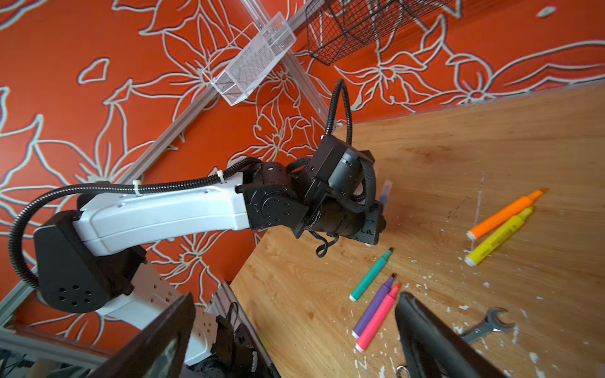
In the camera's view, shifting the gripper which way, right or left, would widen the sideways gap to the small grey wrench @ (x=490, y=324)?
Left.
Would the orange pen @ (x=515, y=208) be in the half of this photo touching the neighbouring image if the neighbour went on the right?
Yes.
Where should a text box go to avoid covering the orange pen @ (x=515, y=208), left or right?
Left.
